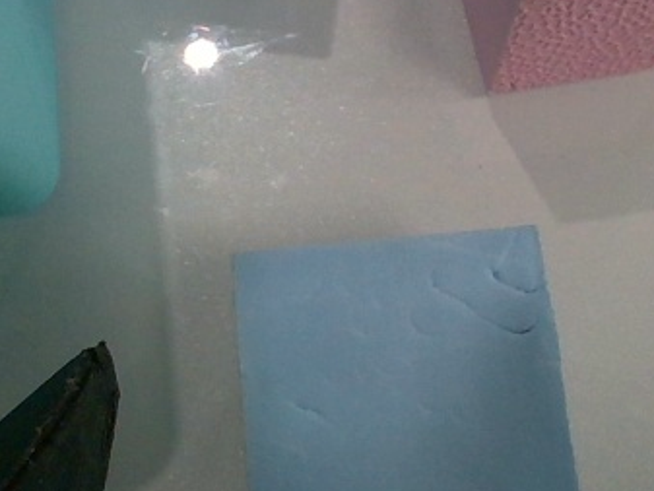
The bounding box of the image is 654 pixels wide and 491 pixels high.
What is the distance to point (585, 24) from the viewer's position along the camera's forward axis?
19.1 cm

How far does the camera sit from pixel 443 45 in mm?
237

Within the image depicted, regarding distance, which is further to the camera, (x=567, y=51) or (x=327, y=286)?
(x=567, y=51)

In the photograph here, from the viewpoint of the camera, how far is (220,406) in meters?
0.214

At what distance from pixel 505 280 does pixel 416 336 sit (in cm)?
2.1

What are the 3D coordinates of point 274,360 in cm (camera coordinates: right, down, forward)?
(-1.0, 2.1, 14.9)

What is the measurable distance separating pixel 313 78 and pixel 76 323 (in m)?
0.099

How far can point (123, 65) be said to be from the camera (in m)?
0.239

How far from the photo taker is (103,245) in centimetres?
22.5

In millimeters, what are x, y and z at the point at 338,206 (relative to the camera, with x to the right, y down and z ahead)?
(3, -12, 226)

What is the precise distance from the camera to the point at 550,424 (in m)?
0.143

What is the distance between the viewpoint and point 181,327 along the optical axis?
219mm

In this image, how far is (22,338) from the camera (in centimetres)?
22.0

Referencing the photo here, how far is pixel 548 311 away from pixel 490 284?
1.2cm

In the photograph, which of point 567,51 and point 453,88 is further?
point 453,88

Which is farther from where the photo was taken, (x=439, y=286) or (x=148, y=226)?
(x=148, y=226)

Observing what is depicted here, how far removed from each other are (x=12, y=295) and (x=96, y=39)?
0.083 meters

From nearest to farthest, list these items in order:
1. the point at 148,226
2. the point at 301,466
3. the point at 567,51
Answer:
the point at 301,466, the point at 567,51, the point at 148,226

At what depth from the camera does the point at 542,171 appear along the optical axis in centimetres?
22.6

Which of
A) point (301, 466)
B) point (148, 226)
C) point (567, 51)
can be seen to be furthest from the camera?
point (148, 226)

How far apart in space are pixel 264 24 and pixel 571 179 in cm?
10.6

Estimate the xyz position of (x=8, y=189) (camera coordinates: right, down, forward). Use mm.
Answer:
(-82, -15, 200)

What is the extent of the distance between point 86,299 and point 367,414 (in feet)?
0.357
